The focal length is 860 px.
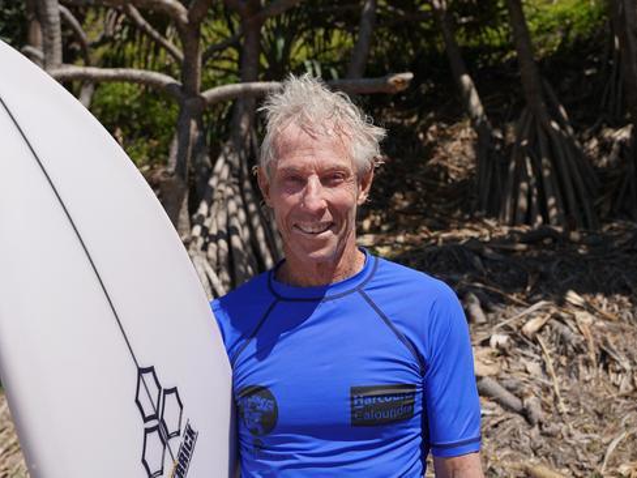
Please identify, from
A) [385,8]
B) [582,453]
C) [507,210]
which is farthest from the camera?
[385,8]

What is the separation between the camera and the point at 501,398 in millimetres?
3710

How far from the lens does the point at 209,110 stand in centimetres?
599

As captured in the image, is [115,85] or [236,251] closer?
[236,251]

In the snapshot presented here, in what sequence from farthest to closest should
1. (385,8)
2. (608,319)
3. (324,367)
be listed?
(385,8) → (608,319) → (324,367)

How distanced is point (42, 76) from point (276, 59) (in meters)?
4.14

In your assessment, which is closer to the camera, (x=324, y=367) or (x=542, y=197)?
(x=324, y=367)

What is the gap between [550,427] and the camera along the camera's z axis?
3575mm

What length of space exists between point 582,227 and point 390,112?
2.46 meters

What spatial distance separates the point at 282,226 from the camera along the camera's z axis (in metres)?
1.73

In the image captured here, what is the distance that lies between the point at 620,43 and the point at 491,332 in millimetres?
2897

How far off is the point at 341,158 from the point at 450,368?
0.46 meters

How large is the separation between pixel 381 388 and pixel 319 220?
34cm

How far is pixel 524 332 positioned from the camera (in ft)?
13.4

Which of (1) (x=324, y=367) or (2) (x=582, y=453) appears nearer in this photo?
(1) (x=324, y=367)

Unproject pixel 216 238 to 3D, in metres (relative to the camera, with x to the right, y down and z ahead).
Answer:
(-0.54, 0.00, 4.52)

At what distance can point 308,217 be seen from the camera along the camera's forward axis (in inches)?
65.8

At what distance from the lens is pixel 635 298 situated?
4.34 metres

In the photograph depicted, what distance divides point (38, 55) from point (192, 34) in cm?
68

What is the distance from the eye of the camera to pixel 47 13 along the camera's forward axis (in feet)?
11.3

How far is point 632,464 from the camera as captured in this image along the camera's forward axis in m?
3.32

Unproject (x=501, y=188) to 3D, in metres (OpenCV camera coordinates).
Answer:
(1.23, -0.34, 5.88)

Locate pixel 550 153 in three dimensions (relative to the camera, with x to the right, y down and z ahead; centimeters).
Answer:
(152, -56, 576)
